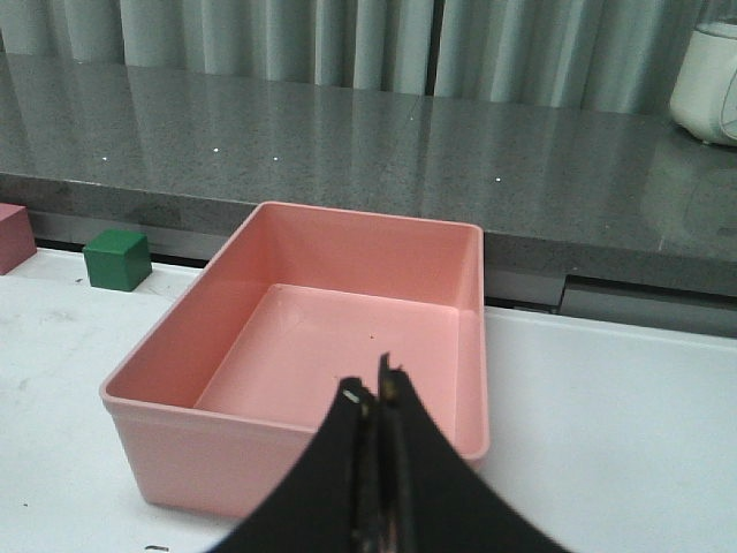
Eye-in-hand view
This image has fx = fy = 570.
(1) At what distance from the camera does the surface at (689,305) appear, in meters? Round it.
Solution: about 0.61 meters
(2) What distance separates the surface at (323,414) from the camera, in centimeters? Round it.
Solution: about 48 centimeters
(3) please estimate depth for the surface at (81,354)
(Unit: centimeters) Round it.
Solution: about 54 centimeters
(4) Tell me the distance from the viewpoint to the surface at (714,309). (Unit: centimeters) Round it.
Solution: about 60 centimeters
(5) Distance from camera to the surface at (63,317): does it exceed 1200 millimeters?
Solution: no
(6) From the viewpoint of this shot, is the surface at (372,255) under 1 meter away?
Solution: yes
